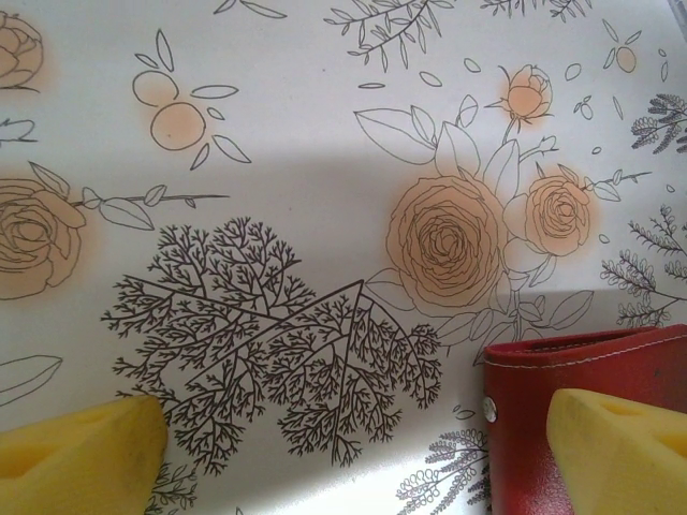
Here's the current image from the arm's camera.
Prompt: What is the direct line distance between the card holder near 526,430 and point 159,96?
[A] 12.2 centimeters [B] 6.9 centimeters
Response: A

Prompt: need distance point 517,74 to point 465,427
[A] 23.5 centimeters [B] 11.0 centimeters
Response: B

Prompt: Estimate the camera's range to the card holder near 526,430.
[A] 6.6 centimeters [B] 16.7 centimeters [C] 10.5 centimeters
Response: C

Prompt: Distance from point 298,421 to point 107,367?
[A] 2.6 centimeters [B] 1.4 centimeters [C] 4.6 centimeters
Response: C

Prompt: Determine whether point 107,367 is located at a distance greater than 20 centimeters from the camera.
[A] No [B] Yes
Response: A

